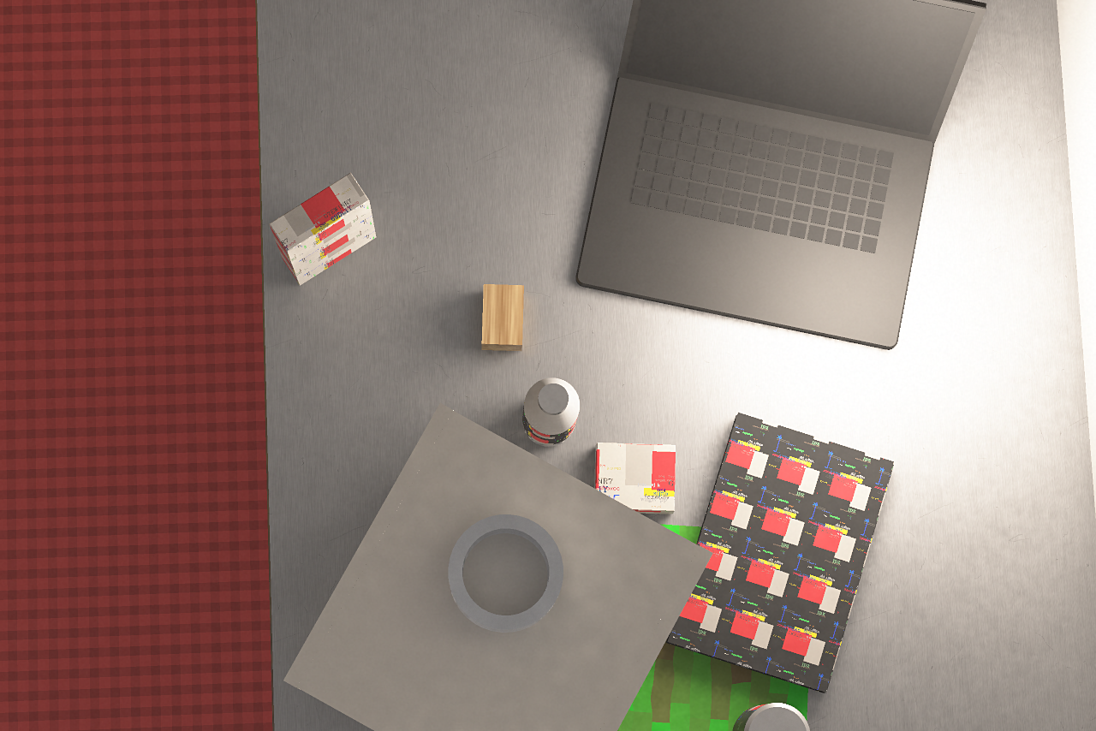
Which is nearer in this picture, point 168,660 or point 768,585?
point 768,585

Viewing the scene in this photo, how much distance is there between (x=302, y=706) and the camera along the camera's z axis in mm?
2534

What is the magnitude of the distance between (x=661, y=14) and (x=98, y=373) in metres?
1.116

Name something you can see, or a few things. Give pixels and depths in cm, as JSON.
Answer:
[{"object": "laptop", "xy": [775, 157], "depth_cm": 262.5}, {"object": "block", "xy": [503, 317], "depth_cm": 256.3}]

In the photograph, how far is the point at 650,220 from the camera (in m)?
2.612

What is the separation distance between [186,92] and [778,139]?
3.483 ft

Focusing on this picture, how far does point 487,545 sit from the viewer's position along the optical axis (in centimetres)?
221.1

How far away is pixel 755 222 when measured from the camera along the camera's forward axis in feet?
8.575

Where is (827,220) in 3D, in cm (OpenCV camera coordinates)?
(29.5, -15.3, 261.7)

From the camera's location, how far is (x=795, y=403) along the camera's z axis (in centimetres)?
259.8

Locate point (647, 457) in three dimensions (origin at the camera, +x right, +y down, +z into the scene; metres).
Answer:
(0.103, 0.095, 2.554)

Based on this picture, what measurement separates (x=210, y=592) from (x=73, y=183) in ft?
1.924

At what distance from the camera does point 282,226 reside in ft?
7.979

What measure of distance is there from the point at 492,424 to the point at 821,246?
0.394 metres

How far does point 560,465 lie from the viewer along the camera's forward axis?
2.580 m

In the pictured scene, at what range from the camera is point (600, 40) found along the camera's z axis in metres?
2.653

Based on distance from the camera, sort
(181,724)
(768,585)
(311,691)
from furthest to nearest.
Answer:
1. (181,724)
2. (768,585)
3. (311,691)

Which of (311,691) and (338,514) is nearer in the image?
(311,691)
